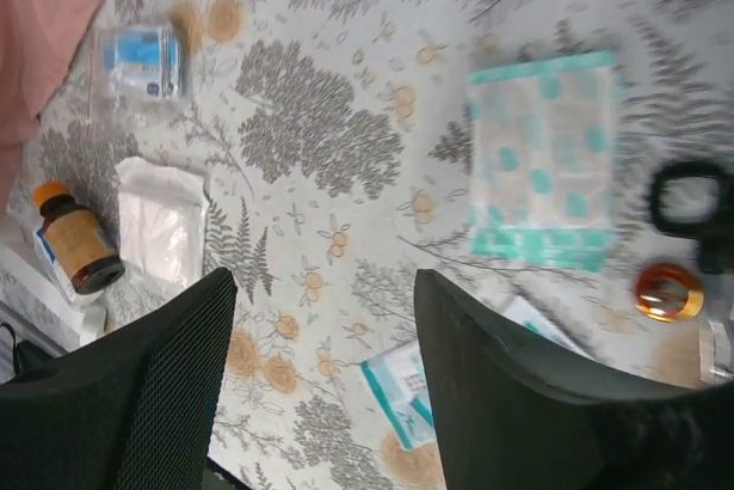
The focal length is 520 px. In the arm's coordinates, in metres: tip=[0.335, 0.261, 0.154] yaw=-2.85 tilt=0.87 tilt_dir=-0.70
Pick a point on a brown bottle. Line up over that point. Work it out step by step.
Brown bottle: at (74, 234)
Spot straight below the gripper: (479, 205)
Gap right in the picture ≈ -0.320 m
Gap up in the picture ≈ -0.046 m
Picture right, in the arm's axes = (cos(yaw), sin(yaw)) = (cos(-2.85), sin(-2.85)) = (-0.958, -0.287)
Picture up, in the arm's axes = (-sin(yaw), cos(yaw)) = (0.287, -0.958)
Move = gap right * picture right + gap up * picture up = -0.320 * (-0.958, -0.287) + (-0.046) * (0.287, -0.958) = (0.293, 0.136) m
Goal = tip + move = (0.335, 0.261) + (0.293, 0.136) = (0.628, 0.397) m
Length of the move = sqrt(0.293^2 + 0.136^2) = 0.323 m
Lined up before moving (within 0.02 m)? 0.323 >= 0.02, so no
